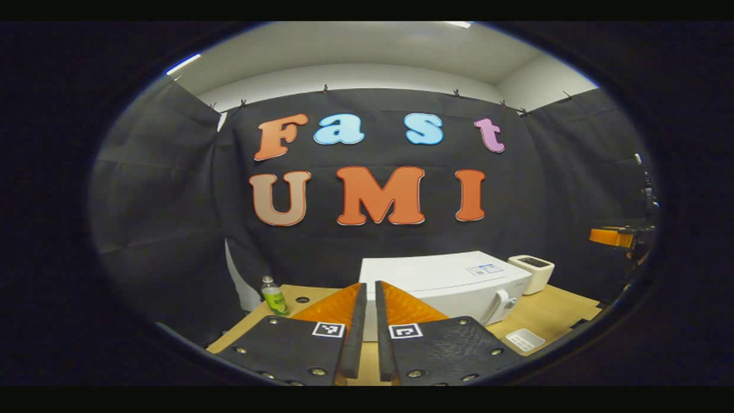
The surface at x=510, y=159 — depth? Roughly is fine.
82 centimeters

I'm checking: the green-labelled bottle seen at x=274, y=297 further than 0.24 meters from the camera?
Yes

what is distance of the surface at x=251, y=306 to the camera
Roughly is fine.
90 centimeters

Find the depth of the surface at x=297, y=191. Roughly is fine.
83 centimeters

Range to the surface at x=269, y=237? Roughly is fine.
85 centimeters

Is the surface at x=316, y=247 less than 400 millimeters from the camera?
No

